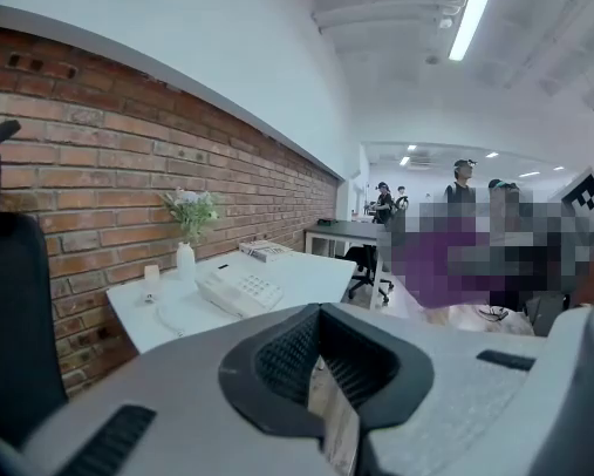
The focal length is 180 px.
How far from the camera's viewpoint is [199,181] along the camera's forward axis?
690 mm

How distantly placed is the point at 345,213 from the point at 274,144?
2034 mm

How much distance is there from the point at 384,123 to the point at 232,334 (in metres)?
3.181

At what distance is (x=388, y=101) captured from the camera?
6.900 ft

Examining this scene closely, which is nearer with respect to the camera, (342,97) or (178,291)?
(178,291)

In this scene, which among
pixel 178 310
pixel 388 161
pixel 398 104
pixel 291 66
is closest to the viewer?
pixel 178 310

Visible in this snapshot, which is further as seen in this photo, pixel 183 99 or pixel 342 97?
pixel 342 97

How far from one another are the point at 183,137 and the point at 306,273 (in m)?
0.730

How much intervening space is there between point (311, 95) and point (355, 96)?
1.911m

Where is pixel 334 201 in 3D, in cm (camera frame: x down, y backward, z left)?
(-59.0, -274.1, -59.8)

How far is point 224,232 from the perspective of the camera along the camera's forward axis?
0.868 metres

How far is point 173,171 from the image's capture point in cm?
57.9

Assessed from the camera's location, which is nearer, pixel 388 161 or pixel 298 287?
pixel 298 287

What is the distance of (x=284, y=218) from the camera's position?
138.9 cm

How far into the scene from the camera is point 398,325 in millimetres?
78

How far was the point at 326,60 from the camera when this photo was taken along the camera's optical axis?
1290 mm

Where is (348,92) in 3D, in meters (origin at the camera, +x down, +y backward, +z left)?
(-2.395, -2.259, -0.809)

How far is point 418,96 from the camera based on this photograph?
1.840m

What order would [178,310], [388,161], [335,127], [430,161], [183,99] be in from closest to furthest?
[178,310], [183,99], [335,127], [430,161], [388,161]

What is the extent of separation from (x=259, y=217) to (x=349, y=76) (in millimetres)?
2747

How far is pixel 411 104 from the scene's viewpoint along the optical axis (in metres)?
1.943

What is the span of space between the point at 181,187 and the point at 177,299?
0.420 meters

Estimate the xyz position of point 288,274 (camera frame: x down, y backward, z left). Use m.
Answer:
(0.145, -0.694, 0.033)
